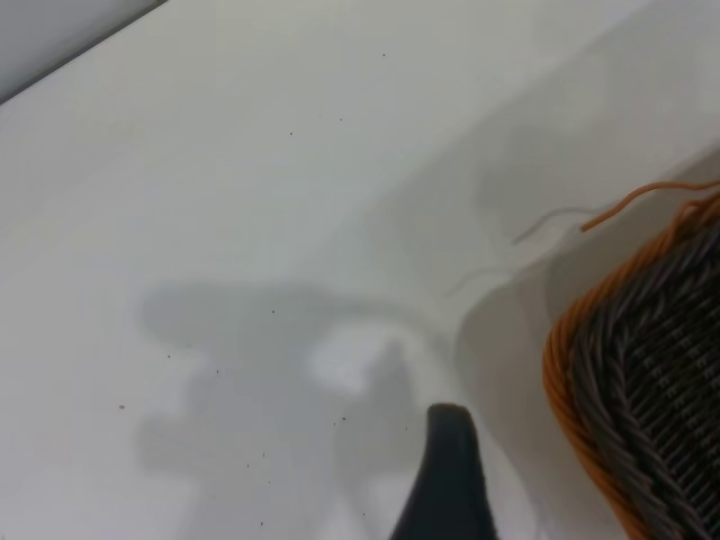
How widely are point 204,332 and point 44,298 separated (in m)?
0.083

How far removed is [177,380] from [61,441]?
6.3 centimetres

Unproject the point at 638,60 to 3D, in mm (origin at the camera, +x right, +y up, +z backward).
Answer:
(157, 127, -404)

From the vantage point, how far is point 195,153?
1.235 feet

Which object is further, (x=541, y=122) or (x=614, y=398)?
(x=541, y=122)

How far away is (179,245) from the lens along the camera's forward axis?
1.215 feet

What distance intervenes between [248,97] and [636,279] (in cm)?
22.5

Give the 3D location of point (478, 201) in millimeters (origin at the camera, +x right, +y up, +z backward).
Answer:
(62, 43, -387)

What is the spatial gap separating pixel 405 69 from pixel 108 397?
0.787 ft

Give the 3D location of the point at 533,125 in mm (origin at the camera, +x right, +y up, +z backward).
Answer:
(95, 87, -395)

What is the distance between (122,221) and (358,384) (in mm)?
153

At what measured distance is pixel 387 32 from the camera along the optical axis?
0.393 m

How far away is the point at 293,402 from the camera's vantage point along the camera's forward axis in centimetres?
36.5

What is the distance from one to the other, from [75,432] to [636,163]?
33.7 cm

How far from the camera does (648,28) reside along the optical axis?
0.407 metres

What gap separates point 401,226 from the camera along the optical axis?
0.382 metres

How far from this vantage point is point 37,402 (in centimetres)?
35.3

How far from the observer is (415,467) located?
36.7 cm

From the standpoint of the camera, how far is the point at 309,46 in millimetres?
388
